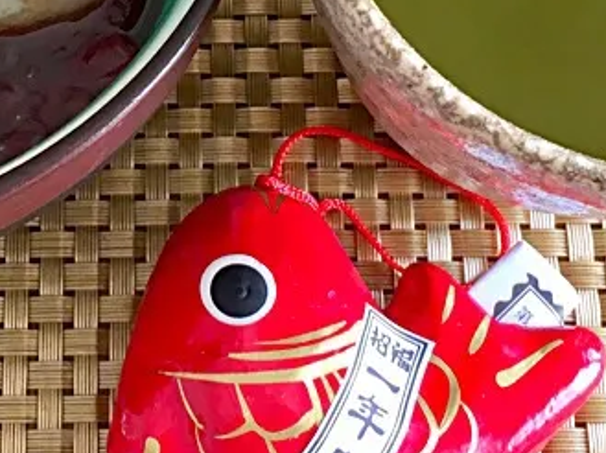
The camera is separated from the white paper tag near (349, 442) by 0.274 m.
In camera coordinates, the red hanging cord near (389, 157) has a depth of 0.311 m.
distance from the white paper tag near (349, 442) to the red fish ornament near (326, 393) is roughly 0.007 m
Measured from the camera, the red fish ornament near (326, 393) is 0.275 m away.
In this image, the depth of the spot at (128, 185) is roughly 0.310 m.
